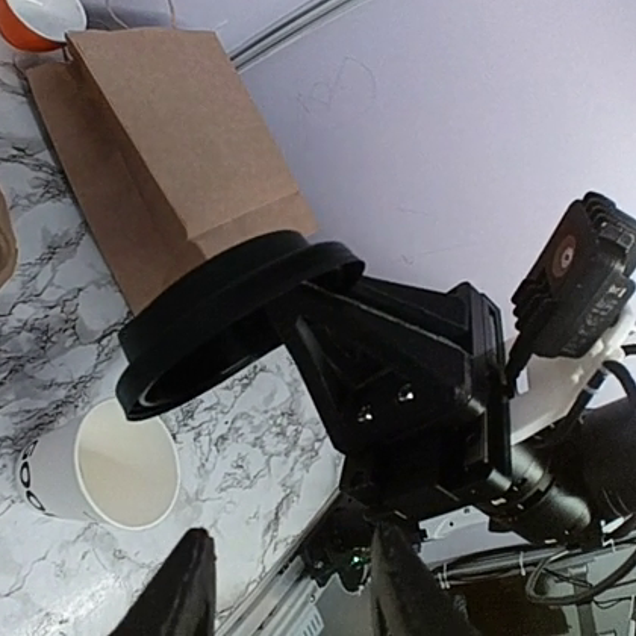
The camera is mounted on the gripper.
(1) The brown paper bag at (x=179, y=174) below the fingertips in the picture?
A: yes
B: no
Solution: B: no
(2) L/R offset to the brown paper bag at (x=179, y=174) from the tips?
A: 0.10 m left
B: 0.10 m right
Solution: A: 0.10 m left
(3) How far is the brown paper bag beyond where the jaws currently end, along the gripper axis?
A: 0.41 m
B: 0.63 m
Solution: A: 0.41 m
